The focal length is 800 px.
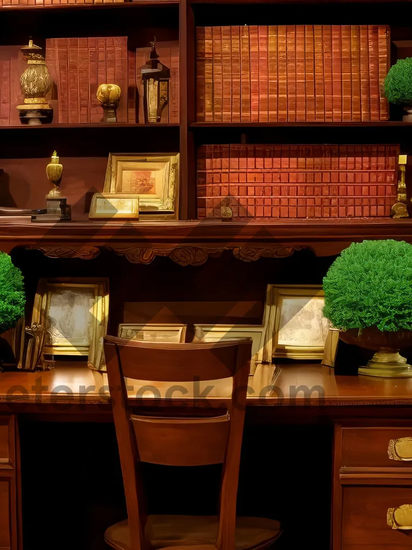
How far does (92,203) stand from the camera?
2.57m

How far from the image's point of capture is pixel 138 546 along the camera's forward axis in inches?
75.5

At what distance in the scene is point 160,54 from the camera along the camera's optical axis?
275cm

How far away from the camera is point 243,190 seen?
264cm

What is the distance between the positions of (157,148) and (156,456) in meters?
1.24

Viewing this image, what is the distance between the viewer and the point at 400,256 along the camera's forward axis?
2.29 m

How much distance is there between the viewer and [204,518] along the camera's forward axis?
2142 mm

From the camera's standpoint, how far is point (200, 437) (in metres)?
1.88

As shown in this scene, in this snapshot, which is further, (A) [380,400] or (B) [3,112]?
(B) [3,112]

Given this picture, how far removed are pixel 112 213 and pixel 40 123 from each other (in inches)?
15.7

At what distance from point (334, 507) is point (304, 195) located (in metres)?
1.02

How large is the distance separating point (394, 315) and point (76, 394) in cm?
91

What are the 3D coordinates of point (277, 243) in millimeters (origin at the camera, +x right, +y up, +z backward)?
(224, 100, -2513)

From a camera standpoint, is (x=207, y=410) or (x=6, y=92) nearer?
(x=207, y=410)

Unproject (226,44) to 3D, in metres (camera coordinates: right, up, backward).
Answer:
(0.07, 0.75, -2.62)

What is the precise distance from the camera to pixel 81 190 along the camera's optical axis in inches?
109

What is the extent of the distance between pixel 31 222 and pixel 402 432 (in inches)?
50.8

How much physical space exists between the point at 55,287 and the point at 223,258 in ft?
1.96

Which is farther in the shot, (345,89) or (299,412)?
(345,89)

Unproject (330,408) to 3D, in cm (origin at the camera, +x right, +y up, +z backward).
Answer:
(33, -35, -209)

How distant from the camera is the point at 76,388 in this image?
2.15m
